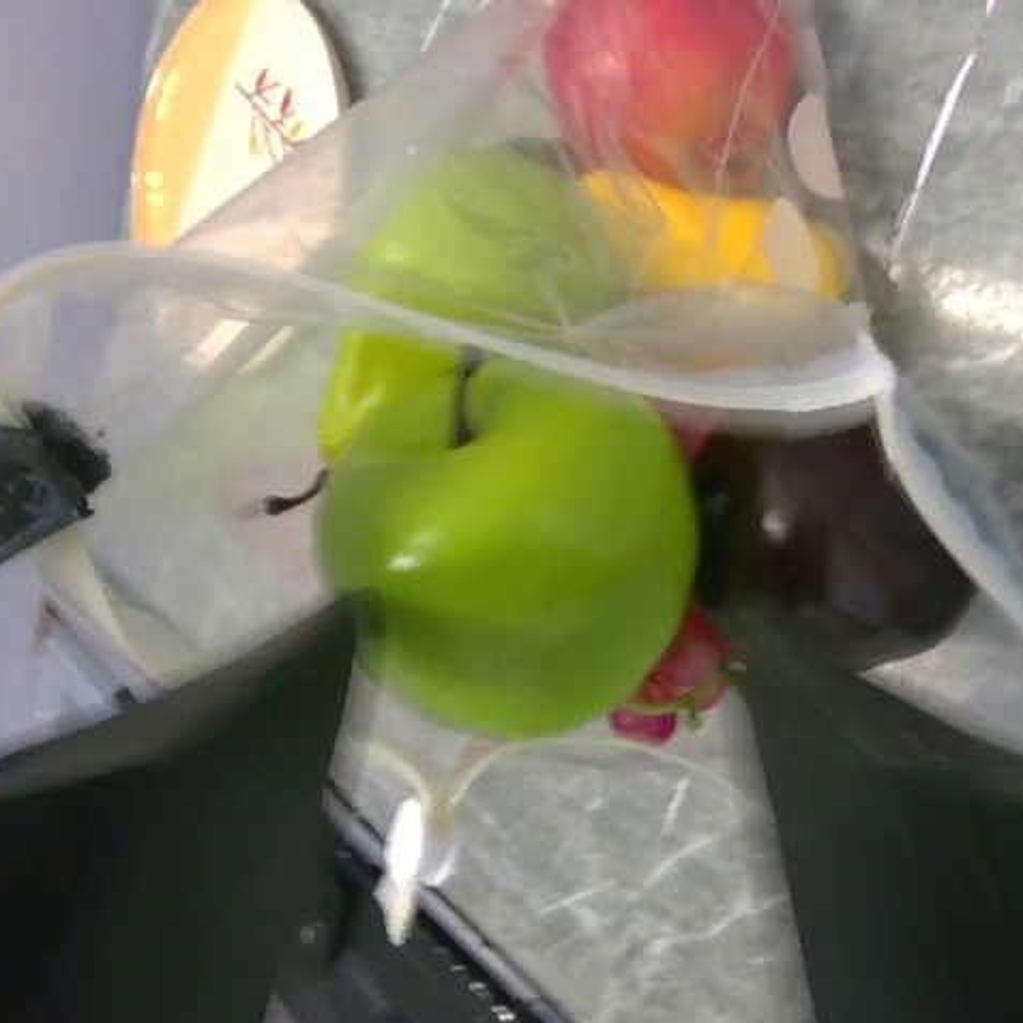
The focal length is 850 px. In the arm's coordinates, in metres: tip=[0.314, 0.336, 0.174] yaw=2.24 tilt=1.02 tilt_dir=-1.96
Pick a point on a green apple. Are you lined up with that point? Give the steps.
Green apple: at (517, 558)
Spot straight below the gripper: (544, 614)
Offset right in the image ≈ 0.002 m
Offset up in the image ≈ 0.011 m
Image right, in the arm's axes = (cos(yaw), sin(yaw)) = (cos(2.24), sin(2.24)) = (-0.620, 0.784)
Image up, in the arm's axes = (-sin(yaw), cos(yaw)) = (-0.784, -0.620)
Move = offset right * image right + offset up * image up = 0.002 * (-0.620, 0.784) + 0.011 * (-0.784, -0.620) = (-0.010, -0.005) m
Goal = tip + move = (0.314, 0.336) + (-0.010, -0.005) = (0.304, 0.331) m
Distance to move = sqrt((-0.010)^2 + (-0.005)^2) = 0.011 m
Lined up (within 0.02 m)? 0.011 < 0.02, so yes
